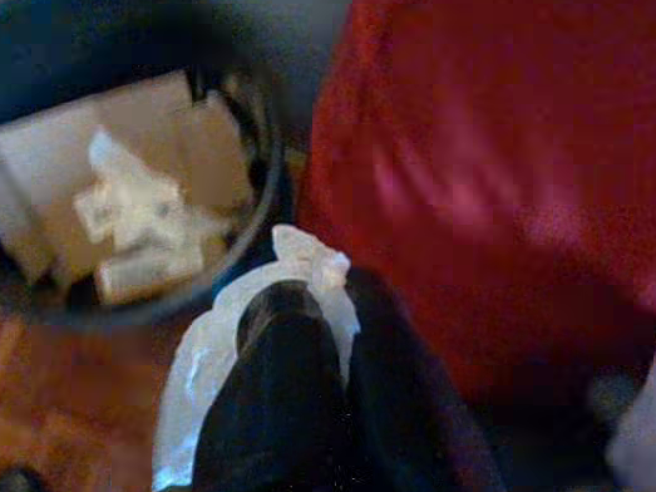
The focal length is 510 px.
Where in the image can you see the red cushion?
[513,152]

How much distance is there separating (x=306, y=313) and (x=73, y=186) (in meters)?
0.50

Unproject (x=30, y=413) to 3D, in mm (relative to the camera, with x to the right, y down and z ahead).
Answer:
(-398, 224, 661)

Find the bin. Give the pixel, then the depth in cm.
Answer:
(100, 152), 50.7 cm

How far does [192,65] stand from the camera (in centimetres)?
52.0

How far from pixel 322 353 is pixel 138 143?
0.50 metres

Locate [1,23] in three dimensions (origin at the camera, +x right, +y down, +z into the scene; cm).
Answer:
(-28.7, -19.6, 44.3)

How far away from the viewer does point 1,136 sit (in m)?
0.48

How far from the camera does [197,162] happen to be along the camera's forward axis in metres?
0.51

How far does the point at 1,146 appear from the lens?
47.7cm

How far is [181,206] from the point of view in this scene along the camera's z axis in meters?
0.50

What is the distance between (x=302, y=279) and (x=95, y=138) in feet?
1.61

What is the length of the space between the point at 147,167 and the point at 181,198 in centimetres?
5.2

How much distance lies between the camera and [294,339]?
2.68 inches

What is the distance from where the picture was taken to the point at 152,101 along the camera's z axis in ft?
1.69

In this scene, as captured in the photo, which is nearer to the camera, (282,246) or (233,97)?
(282,246)

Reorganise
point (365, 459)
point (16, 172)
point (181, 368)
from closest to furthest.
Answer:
point (365, 459), point (181, 368), point (16, 172)

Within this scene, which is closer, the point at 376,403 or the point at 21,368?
the point at 376,403

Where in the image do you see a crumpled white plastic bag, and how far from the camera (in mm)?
(213, 365), 94 mm

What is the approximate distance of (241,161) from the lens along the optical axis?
513 mm
